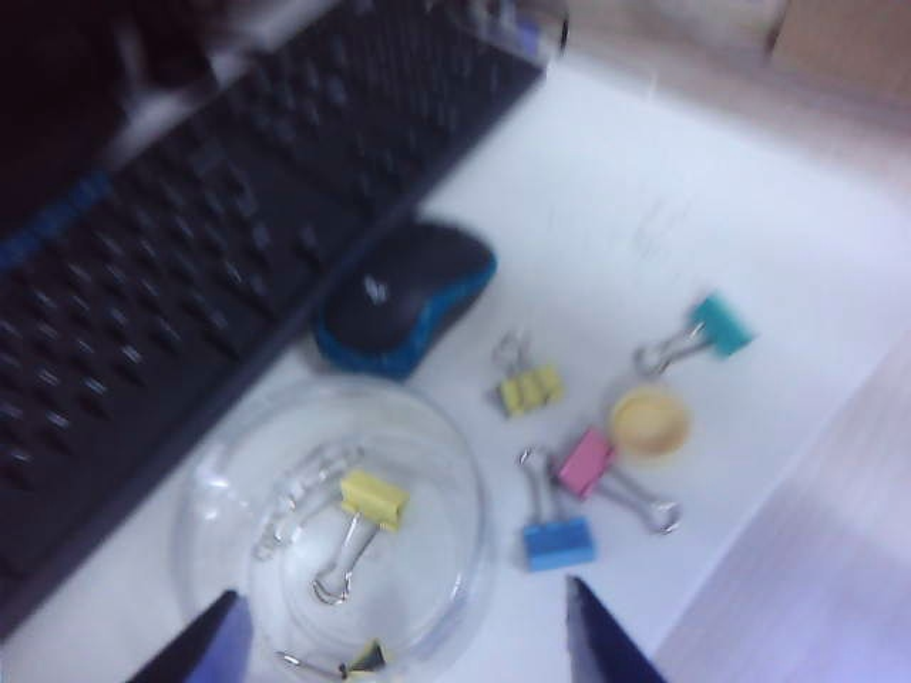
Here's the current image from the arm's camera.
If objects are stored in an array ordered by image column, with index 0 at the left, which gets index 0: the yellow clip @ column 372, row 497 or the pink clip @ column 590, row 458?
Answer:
The yellow clip.
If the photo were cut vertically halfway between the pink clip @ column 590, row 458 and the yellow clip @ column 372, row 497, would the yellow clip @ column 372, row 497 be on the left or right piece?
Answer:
Left.
